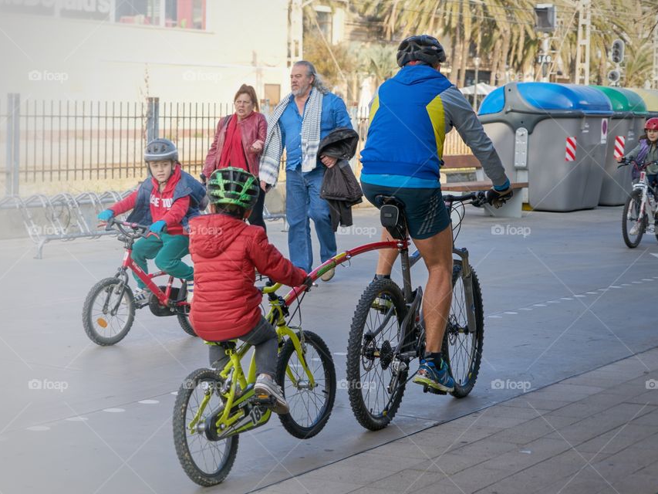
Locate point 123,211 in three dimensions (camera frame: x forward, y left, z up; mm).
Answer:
(8063, 1441, 251)

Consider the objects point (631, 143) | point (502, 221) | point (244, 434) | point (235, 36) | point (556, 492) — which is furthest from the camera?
point (235, 36)

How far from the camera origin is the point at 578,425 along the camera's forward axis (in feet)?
19.2

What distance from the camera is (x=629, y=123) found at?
22187mm

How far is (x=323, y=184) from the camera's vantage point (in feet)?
29.5

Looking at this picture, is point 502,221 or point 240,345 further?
point 502,221

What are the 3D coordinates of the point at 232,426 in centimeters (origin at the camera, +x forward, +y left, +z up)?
(495, 41, -77)

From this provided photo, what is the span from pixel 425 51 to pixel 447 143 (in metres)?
21.3

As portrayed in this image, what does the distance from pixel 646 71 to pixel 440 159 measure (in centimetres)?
5424

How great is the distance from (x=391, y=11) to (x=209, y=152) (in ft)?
171

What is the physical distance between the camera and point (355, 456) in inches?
208

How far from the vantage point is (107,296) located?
7994mm

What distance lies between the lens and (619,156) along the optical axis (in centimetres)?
2158

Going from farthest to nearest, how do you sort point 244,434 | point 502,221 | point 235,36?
point 235,36 > point 502,221 > point 244,434

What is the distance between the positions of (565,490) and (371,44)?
61128mm

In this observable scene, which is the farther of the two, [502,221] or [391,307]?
[502,221]

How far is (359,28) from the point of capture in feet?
218

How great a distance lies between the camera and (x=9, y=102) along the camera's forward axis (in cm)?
1395

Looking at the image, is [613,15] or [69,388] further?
[613,15]

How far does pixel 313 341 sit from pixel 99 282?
2874mm

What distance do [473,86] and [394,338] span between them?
54.4 metres

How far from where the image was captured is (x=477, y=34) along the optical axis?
193ft

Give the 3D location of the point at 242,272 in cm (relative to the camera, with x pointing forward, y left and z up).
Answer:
(508, 38, -11)
